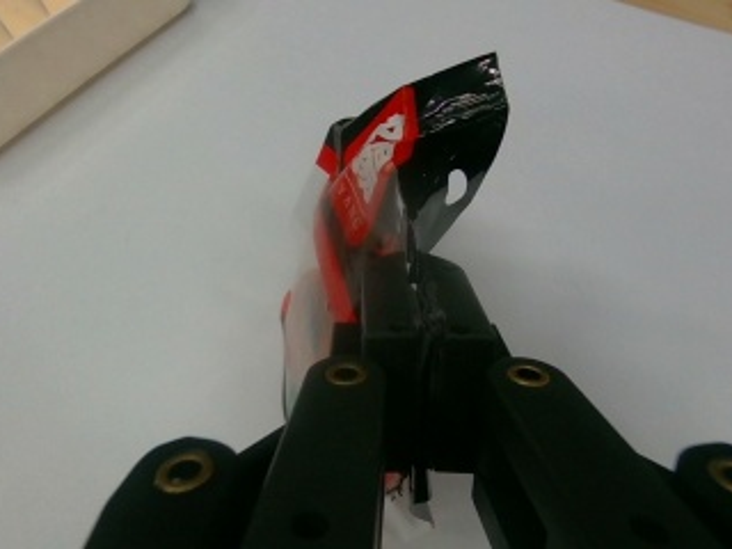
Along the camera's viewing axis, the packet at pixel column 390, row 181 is 0.114m out.
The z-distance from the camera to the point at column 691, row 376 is 0.209m.
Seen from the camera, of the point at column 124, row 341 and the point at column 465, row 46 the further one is the point at column 465, row 46.
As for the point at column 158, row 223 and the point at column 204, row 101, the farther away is the point at column 204, row 101.
